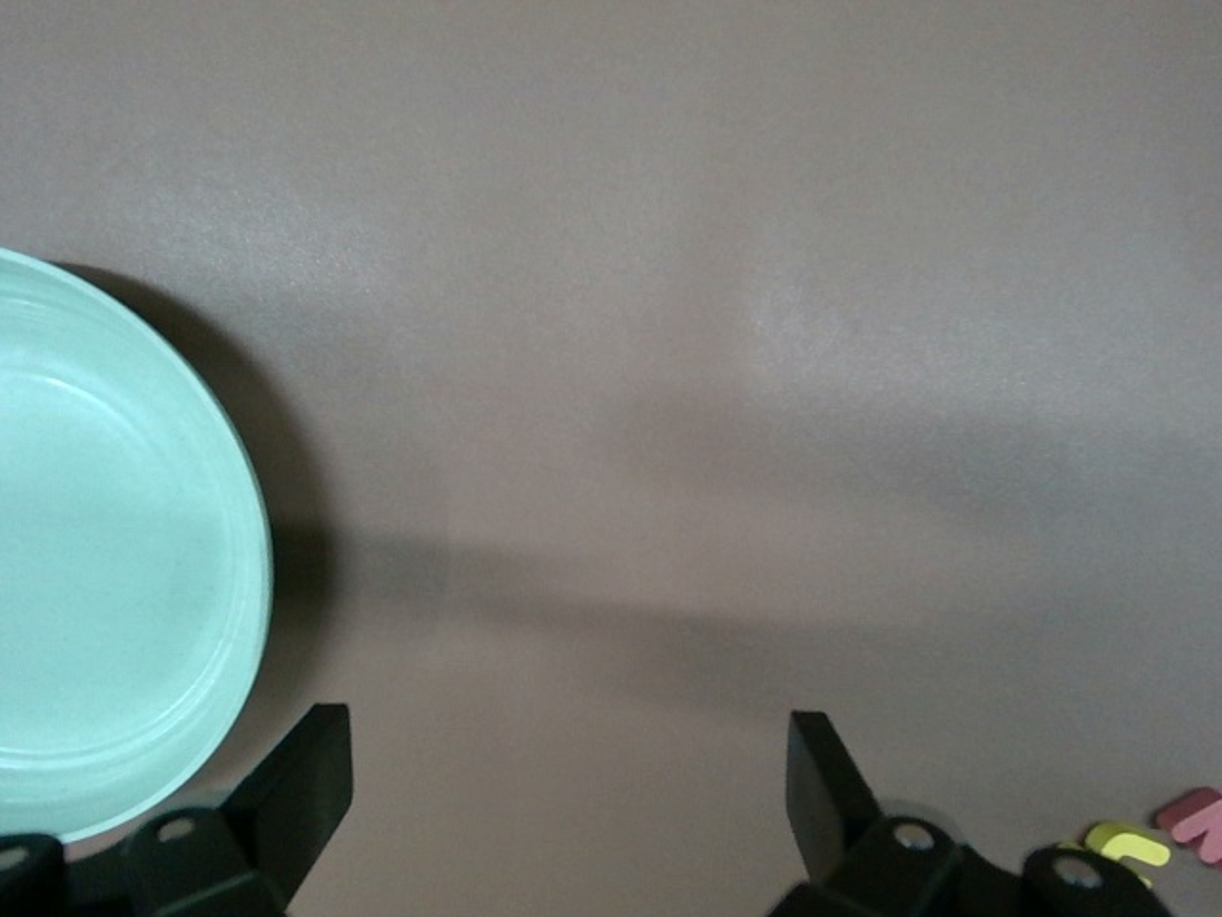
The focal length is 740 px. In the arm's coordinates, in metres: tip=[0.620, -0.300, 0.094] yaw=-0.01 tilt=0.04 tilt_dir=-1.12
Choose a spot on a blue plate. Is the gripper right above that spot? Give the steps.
Blue plate: pixel (134, 520)
Spot straight below the gripper: (583, 607)
Offset right in the picture ≈ -0.153 m
Offset up in the picture ≈ 0.036 m
Picture right, in the arm's axes = (cos(yaw), sin(yaw)) = (cos(-0.01), sin(-0.01)) = (1.000, -0.010)
Picture up, in the arm's axes = (-sin(yaw), cos(yaw)) = (0.010, 1.000)
Move = offset right * picture right + offset up * picture up = -0.153 * (1.000, -0.010) + 0.036 * (0.010, 1.000) = (-0.153, 0.038) m
Target = tip + move = (0.620, -0.300) + (-0.153, 0.038) = (0.467, -0.262) m
Distance to move = sqrt((-0.153)^2 + 0.038^2) = 0.158 m
Lined up (within 0.02 m)? 0.158 >= 0.02, so no
